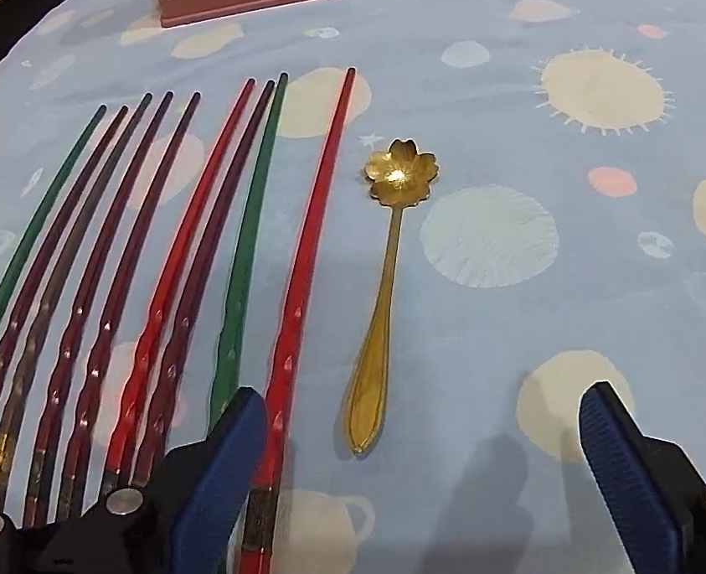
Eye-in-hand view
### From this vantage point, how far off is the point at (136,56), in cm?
31.5

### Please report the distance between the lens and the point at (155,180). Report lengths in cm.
22.6

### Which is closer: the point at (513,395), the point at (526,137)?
point at (513,395)

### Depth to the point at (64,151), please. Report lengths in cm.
26.4

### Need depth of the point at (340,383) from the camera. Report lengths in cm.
15.9

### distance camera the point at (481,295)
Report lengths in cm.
16.7

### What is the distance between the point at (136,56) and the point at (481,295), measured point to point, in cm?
29.4

